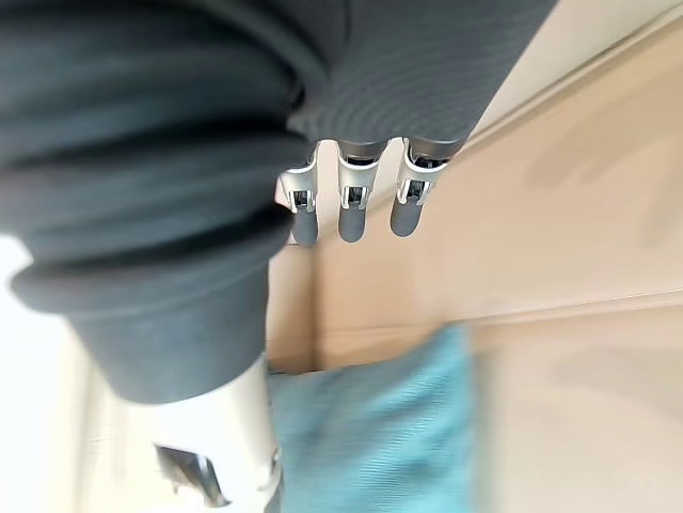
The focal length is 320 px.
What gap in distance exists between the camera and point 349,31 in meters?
0.05

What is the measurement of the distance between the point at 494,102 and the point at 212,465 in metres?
0.30

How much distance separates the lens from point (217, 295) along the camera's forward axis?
60 millimetres

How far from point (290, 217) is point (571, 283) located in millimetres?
243

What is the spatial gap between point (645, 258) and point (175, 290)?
261 mm

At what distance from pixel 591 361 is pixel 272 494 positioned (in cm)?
22.4

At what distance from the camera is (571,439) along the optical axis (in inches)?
8.74

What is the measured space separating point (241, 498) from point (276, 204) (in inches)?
3.54

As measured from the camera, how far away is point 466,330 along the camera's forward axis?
11.66 inches

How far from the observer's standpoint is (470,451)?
11.10 inches

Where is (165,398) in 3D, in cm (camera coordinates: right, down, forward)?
(-3.7, 2.9, 7.2)

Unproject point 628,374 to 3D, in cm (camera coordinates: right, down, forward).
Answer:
(18.5, 6.6, 19.9)

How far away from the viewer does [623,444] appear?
0.20 m

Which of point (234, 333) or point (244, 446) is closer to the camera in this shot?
point (234, 333)

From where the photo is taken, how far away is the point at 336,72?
0.184 feet

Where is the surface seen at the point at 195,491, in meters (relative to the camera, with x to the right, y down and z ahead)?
(-0.039, 0.062, 0.089)

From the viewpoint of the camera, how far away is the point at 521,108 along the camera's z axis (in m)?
0.26

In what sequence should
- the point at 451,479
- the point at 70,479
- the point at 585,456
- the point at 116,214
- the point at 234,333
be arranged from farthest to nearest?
the point at 70,479, the point at 451,479, the point at 585,456, the point at 234,333, the point at 116,214

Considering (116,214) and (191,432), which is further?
(191,432)

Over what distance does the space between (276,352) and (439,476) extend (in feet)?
1.29

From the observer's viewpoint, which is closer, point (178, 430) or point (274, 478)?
point (178, 430)

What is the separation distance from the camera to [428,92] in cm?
6.6

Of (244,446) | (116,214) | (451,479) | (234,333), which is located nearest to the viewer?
(116,214)
